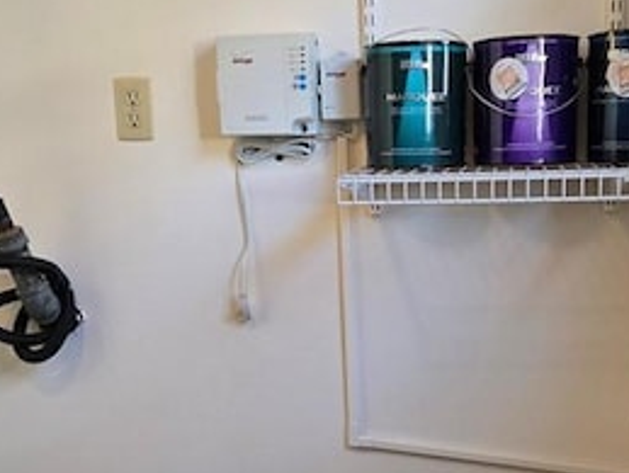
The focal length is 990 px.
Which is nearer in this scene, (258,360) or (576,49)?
(576,49)

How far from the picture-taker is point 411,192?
176 cm

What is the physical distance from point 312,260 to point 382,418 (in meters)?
0.34

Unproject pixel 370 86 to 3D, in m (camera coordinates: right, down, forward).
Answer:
(0.10, -0.26, 1.74)

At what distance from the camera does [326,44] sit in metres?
1.87

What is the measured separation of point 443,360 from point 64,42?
0.96m

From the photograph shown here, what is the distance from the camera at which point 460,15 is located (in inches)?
71.8

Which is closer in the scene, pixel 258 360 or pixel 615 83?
pixel 615 83

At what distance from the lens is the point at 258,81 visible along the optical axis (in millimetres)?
1836

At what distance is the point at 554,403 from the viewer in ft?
6.16

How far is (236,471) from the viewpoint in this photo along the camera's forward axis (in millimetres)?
2030

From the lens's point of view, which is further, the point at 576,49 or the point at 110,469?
the point at 110,469

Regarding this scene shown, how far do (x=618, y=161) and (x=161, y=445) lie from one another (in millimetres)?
1075

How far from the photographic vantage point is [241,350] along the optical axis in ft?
6.53

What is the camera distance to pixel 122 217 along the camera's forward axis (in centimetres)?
200

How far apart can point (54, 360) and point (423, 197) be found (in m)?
0.87

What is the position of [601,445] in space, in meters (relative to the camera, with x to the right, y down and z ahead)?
(0.55, 0.40, 1.87)

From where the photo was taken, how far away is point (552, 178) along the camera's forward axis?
162 centimetres

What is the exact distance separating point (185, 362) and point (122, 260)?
242 millimetres

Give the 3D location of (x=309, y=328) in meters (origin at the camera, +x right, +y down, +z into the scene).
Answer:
(-0.01, 0.18, 1.96)

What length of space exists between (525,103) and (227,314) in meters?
0.72
